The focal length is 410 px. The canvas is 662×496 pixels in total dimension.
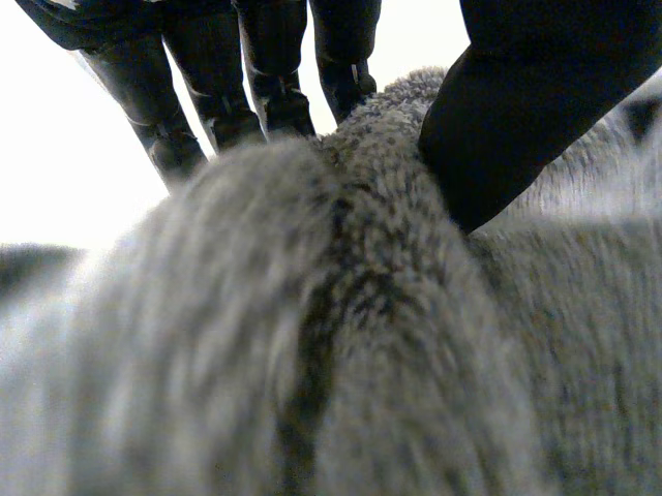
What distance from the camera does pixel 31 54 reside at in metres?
0.453
